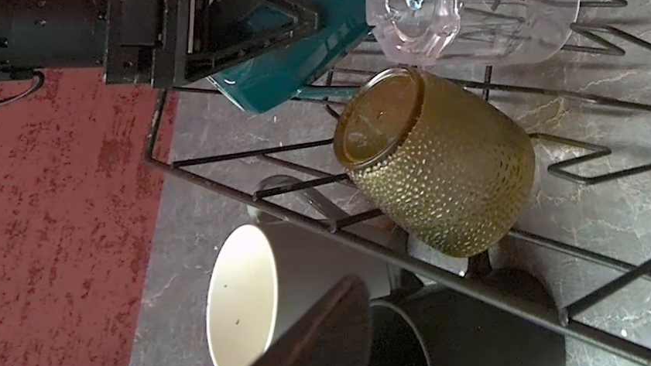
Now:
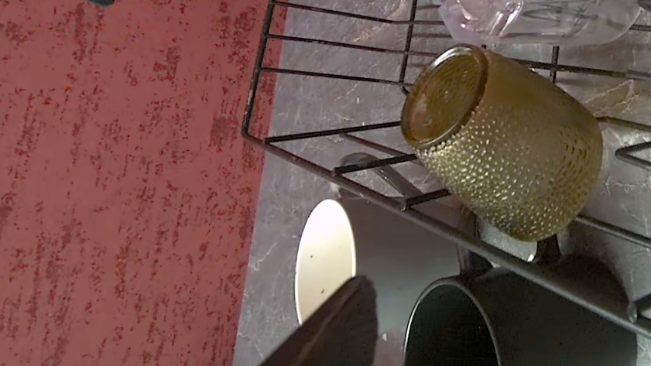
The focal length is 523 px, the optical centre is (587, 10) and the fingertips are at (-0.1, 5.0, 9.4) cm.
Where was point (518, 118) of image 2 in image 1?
[453, 137]
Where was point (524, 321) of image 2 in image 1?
[456, 336]
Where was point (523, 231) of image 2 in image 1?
[457, 247]
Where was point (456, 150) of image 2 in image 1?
[392, 170]
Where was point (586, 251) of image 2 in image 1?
[517, 264]
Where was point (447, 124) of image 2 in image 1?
[383, 145]
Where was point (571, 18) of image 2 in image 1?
[505, 40]
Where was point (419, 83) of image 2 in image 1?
[352, 103]
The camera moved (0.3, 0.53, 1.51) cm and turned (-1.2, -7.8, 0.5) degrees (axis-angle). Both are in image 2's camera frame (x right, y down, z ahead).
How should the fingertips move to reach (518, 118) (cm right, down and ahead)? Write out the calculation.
In image 1: (453, 137)
Lens distortion: small, but non-square pixels can throw off triangulation
Estimated depth ≈ 22.3 cm
Right of the camera ≈ -3.0 cm
Down from the camera ≈ 4.3 cm
From the fingertips = (right, down, depth) - fingertips = (-3.0, 4.3, 22.3) - (-0.1, 5.0, 9.4) = (-2.9, -0.7, 12.9) cm
Between the fingers? no
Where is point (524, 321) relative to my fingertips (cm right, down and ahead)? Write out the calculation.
In image 1: (456, 336)
Lens distortion: small
Corrected for the turn = (456, 336) rotated by (1.2, 7.8, -0.5) degrees = (533, 314)
Shift in x = 533 - 524 = 9 px, too small to triangulate
Estimated depth ≈ 24.3 cm
Right of the camera ≈ -2.9 cm
Down from the camera ≈ 13.6 cm
From the fingertips = (right, down, depth) - fingertips = (-2.9, 13.6, 24.3) - (-0.1, 5.0, 9.4) = (-2.8, 8.6, 14.9) cm
Between the fingers? no
